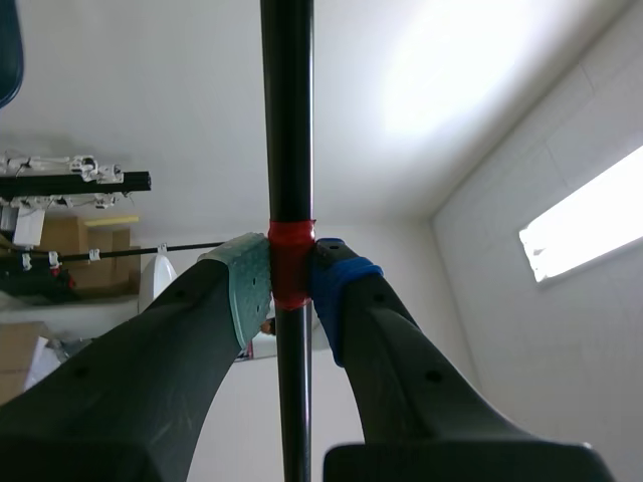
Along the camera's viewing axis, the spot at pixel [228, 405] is 2.23 metres out.
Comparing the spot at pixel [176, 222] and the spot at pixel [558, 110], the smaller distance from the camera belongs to the spot at pixel [558, 110].
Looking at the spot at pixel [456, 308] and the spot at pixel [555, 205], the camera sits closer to the spot at pixel [555, 205].
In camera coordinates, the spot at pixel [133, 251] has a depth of 1.57 metres.
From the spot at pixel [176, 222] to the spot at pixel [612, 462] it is 2.46 metres.
